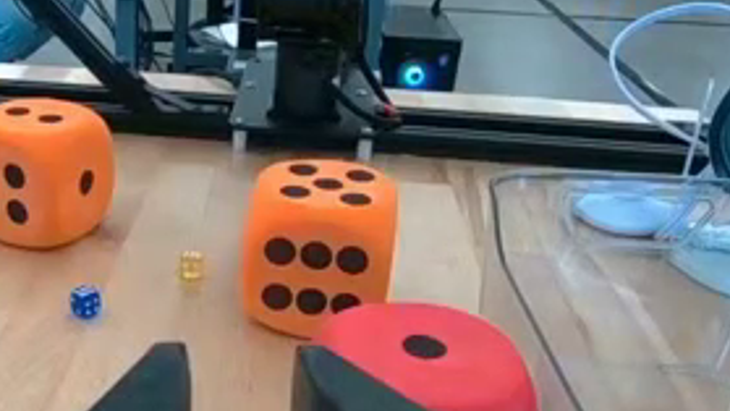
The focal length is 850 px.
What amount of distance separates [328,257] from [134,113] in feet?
1.151

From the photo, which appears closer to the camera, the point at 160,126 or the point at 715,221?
the point at 715,221

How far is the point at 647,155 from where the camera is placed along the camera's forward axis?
0.778 metres

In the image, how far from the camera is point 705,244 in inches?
24.72

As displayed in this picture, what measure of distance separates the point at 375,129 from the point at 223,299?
0.915 feet

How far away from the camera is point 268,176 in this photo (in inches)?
19.03

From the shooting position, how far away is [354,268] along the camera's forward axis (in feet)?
1.512

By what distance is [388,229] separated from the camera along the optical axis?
463 mm

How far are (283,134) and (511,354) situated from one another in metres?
0.419

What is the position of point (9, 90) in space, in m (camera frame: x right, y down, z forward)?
(-0.330, -0.109, 0.749)

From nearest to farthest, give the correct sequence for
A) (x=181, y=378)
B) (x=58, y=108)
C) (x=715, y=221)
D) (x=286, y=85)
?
(x=181, y=378) → (x=58, y=108) → (x=715, y=221) → (x=286, y=85)

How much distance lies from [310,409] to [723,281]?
1.815 feet

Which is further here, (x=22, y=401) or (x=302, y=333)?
(x=302, y=333)

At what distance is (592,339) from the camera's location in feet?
1.719

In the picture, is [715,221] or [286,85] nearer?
[715,221]

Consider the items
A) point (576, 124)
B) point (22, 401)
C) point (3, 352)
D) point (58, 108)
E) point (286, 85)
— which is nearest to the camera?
point (22, 401)

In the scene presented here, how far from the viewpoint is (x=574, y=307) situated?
55.4cm

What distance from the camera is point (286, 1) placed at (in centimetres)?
69.1

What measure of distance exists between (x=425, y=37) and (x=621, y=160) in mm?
1816

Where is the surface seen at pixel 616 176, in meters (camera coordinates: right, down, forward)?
(0.197, -0.022, 0.754)

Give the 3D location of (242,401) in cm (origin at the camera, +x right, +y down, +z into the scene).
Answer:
(-6.1, 9.8, 41.9)

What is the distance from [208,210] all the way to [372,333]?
295 mm

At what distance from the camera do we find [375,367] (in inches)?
12.84
